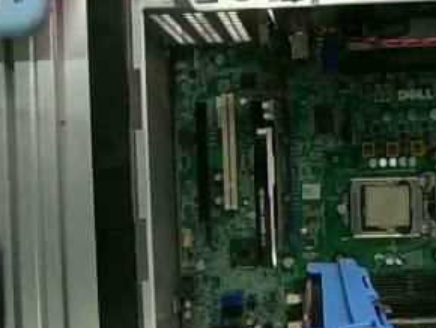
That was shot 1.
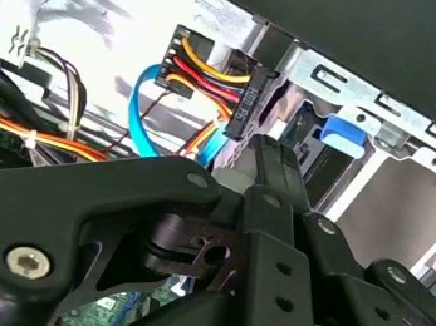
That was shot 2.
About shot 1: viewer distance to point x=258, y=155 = 381 mm.
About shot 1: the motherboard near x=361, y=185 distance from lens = 429 mm.
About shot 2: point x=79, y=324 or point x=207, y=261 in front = Point x=207, y=261.
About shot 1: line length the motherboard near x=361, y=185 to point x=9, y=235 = 279 mm.
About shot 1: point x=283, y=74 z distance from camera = 442 mm.
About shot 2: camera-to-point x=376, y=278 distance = 116 mm.
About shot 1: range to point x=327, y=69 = 437 mm.
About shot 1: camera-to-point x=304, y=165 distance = 443 mm.
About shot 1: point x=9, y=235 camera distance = 499 mm.
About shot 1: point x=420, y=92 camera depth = 428 mm.
